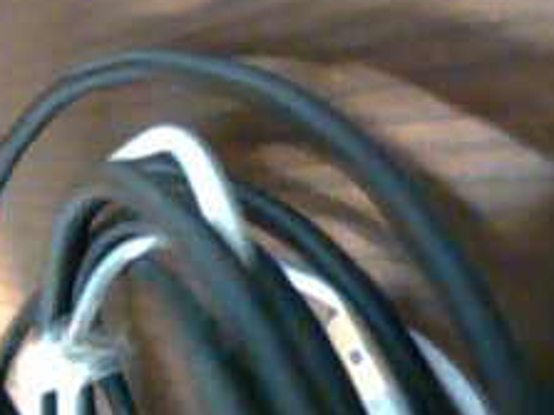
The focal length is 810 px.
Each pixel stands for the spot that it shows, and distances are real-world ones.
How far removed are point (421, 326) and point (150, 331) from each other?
0.226 ft

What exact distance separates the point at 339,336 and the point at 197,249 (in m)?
0.020

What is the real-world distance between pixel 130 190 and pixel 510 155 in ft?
0.163

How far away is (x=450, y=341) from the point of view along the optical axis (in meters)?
0.090

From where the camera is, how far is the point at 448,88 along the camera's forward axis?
0.086m

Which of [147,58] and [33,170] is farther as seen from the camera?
[33,170]

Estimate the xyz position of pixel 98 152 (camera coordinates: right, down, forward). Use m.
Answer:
(-0.031, -0.009, 0.148)

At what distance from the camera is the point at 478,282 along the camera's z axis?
8.7 cm

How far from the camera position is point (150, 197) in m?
0.101

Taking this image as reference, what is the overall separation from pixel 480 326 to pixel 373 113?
2.8cm

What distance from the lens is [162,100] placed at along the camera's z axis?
0.414ft

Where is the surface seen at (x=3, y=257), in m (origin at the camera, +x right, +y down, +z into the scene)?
(-0.062, 0.012, 0.198)

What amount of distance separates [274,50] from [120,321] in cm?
7.2

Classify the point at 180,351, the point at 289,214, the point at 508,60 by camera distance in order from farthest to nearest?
the point at 180,351 → the point at 289,214 → the point at 508,60

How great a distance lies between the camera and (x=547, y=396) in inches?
3.41

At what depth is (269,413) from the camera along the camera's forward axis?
78 mm

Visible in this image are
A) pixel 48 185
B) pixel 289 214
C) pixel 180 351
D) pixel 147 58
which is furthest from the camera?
pixel 48 185

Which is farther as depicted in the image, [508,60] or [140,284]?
[140,284]

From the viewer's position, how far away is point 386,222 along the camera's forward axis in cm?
9.4

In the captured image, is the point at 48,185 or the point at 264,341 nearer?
the point at 264,341

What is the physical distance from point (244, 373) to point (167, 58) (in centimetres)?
5.5

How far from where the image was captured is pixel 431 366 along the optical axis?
0.088m

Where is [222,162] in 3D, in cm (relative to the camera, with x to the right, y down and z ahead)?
(-0.7, -0.6, 11.7)
